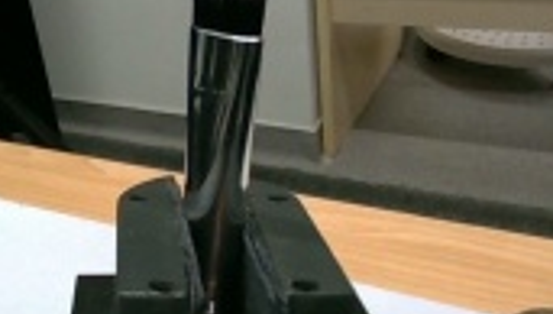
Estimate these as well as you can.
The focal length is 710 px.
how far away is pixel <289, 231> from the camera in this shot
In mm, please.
about 92mm
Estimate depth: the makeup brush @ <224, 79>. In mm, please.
about 90mm
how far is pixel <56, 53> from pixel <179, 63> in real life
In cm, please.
about 36.1cm
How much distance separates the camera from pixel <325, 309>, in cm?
about 7.9cm
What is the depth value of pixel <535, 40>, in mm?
about 1813mm
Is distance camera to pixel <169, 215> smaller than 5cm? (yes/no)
no
